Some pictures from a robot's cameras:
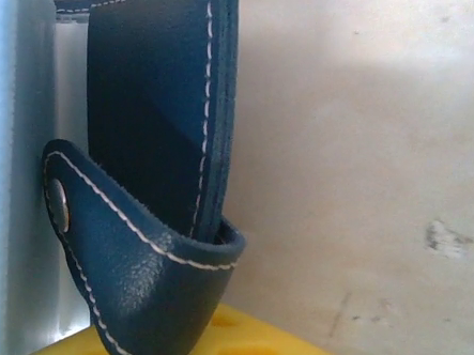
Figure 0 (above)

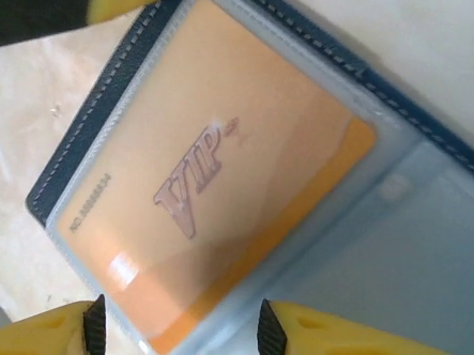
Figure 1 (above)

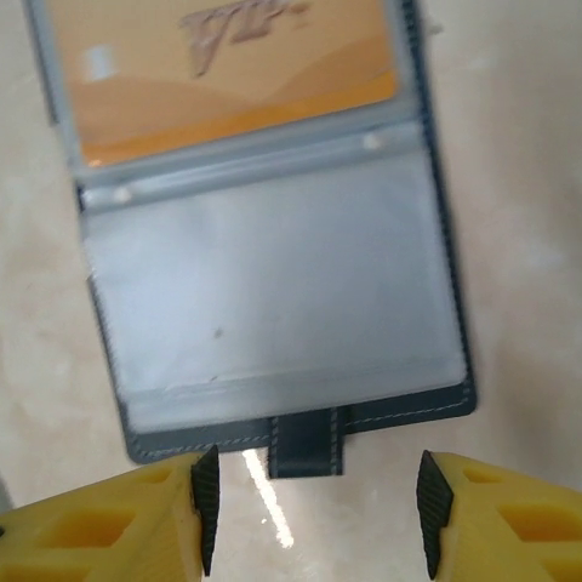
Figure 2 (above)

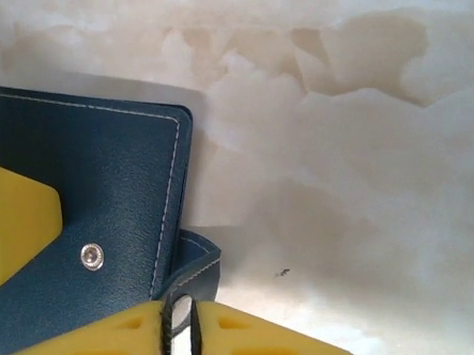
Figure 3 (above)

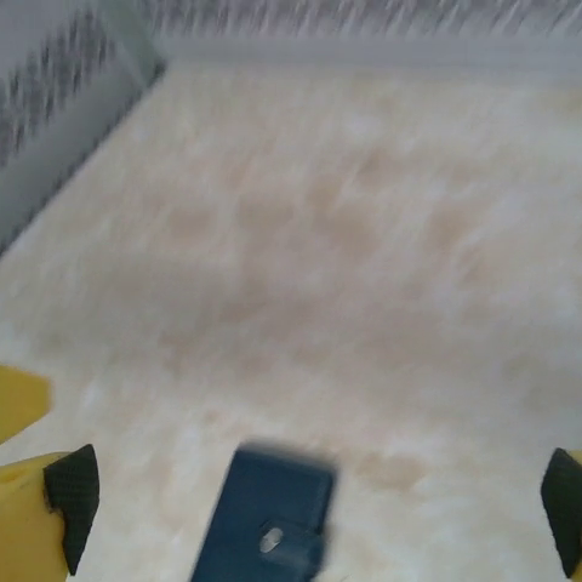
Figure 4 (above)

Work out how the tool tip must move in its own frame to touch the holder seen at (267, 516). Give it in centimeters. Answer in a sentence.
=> The three-part move needed to put the fingertips on the holder seen at (267, 516) is 3.1 cm to the left, 19.0 cm down and 14.7 cm forward.
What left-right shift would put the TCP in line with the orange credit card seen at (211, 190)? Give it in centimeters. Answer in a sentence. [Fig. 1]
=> The left/right gap between the gripper fingers and the orange credit card seen at (211, 190) measures 0.8 cm to the right.
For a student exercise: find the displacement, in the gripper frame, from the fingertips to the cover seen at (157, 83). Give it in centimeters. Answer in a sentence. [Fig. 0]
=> For the tool tip to get to the cover seen at (157, 83), move it 0.4 cm to the left, 5.2 cm up and 0.6 cm forward.
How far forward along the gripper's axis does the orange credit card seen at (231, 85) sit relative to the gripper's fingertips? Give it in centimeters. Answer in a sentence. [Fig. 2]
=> The gripper's remaining advance to be level with the orange credit card seen at (231, 85) is 7.1 cm.
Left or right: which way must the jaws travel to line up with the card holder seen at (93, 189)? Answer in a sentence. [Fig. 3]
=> In the photo, the card holder seen at (93, 189) is found to the left of the gripper.
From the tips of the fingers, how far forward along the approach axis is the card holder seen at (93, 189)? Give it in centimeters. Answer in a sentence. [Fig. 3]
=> Only counting the approach direction, the card holder seen at (93, 189) is forward of the fingertip plane by 5.4 cm.
